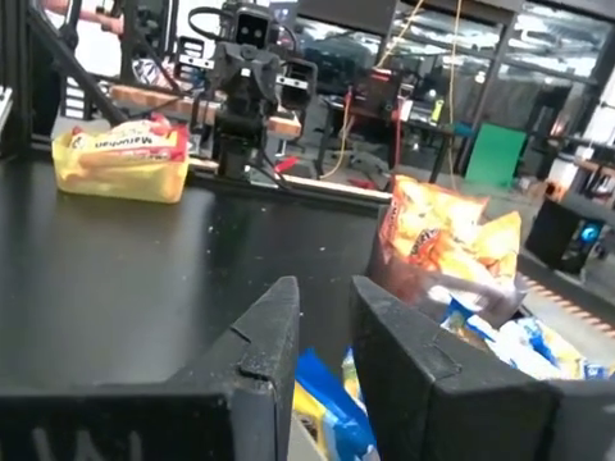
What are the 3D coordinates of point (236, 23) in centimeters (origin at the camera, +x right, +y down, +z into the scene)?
(-8.7, -25.3, 50.4)

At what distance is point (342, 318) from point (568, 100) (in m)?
4.645

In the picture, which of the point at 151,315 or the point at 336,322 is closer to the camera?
the point at 151,315

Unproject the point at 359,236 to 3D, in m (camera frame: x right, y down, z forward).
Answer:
(0.073, 0.008, 0.598)

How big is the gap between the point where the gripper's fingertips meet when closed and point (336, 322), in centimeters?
28.2

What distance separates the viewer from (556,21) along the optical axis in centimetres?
386.4

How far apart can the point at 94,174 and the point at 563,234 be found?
11.258 feet

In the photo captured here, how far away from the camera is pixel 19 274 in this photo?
0.339 meters

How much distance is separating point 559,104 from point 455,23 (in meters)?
1.319

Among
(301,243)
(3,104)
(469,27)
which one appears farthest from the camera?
(469,27)

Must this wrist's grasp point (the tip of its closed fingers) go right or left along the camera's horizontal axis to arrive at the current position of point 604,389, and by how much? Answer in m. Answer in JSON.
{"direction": "right", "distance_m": 0.020}

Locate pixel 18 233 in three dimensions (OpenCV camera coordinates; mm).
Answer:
(-286, 3, 399)

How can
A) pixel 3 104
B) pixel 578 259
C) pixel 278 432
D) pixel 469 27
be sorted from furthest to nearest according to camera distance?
pixel 469 27, pixel 578 259, pixel 3 104, pixel 278 432

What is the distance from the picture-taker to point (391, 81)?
3.489m

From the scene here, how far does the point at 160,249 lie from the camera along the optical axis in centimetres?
43.4

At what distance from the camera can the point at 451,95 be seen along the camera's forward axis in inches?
150.94

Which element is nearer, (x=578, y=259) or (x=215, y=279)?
(x=215, y=279)

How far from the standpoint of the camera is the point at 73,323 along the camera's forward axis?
0.301 metres

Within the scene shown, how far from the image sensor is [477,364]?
6.5 cm

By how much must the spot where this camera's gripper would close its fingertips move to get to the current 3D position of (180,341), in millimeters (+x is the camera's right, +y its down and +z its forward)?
(-102, 65, 201)

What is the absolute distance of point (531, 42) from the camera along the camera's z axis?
3.907 meters

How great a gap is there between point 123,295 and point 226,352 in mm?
315

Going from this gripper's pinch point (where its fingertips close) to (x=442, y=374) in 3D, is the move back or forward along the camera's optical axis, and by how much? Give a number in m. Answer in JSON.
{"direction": "back", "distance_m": 0.048}

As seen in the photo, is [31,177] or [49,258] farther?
[31,177]

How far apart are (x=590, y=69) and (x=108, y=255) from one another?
489.6 cm

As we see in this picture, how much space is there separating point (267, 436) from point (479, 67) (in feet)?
14.580

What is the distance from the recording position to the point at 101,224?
46.0cm
